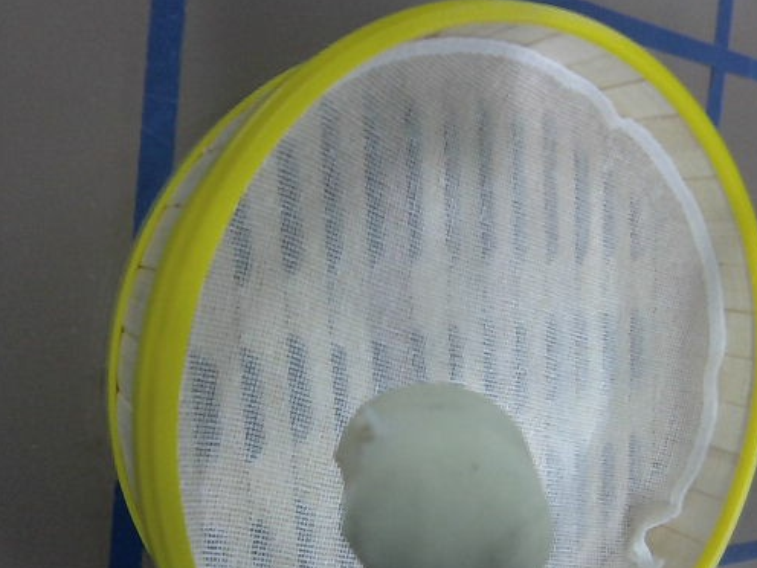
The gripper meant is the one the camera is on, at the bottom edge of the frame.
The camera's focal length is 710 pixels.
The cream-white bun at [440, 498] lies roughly 33 millimetres from the fingertips.
